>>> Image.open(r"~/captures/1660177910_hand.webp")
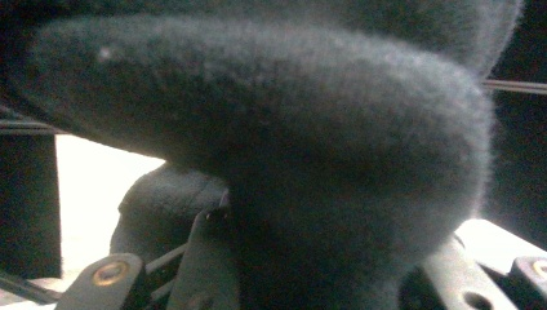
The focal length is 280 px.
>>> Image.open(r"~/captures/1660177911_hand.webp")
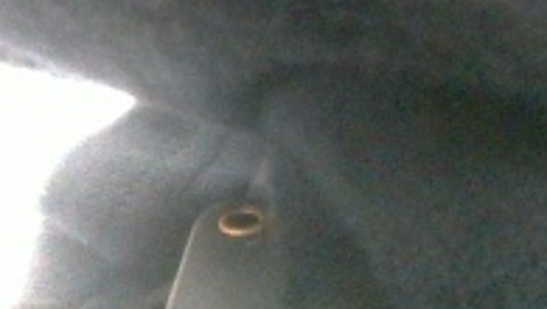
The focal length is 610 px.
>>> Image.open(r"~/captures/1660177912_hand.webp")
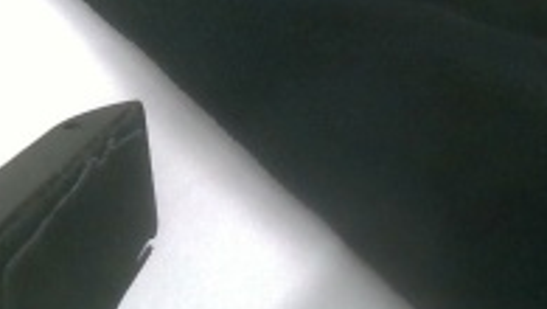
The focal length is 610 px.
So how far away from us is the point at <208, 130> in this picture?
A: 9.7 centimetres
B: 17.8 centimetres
B

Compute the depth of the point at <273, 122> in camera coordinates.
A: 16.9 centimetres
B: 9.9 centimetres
A

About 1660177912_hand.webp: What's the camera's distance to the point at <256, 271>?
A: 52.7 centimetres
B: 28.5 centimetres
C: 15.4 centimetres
C

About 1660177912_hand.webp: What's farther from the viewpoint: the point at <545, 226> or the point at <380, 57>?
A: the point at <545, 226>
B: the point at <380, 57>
B

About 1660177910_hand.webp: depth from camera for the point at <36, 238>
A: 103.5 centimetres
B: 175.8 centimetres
A

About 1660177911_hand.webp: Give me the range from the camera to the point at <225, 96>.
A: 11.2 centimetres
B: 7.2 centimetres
B

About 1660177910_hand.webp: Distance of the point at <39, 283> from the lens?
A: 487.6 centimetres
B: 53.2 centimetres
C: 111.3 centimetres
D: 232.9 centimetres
C

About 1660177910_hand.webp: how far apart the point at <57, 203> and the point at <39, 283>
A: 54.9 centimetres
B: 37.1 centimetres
B

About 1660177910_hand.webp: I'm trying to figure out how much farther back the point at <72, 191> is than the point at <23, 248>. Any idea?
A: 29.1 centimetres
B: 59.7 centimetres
A

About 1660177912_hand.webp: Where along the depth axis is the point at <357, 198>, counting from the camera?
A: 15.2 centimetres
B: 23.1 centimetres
A

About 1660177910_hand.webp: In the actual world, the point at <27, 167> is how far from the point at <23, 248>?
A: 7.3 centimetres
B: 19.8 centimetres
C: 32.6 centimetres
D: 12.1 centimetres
C

